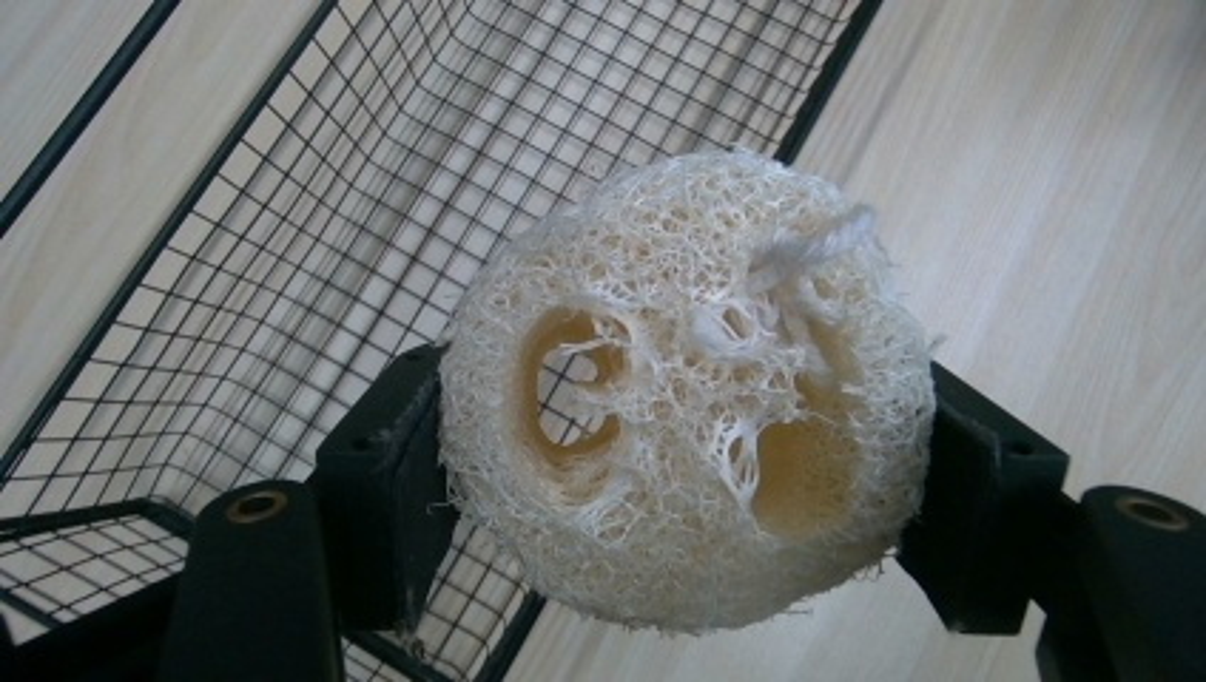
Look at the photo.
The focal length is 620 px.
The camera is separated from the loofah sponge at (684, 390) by 3.0 inches.
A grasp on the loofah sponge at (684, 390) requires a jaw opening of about 2.5 inches.
